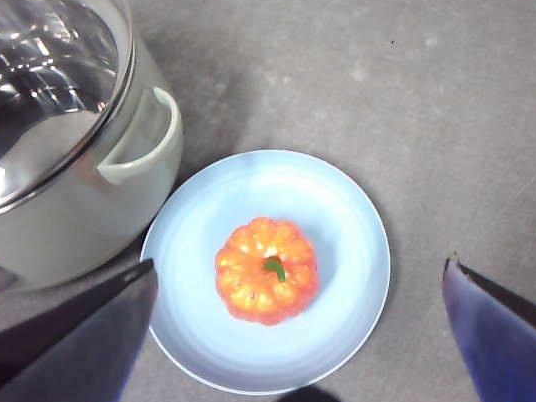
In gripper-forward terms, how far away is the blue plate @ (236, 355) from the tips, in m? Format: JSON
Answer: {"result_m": 0.163}
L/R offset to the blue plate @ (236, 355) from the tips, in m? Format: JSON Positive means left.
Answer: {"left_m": 0.049}
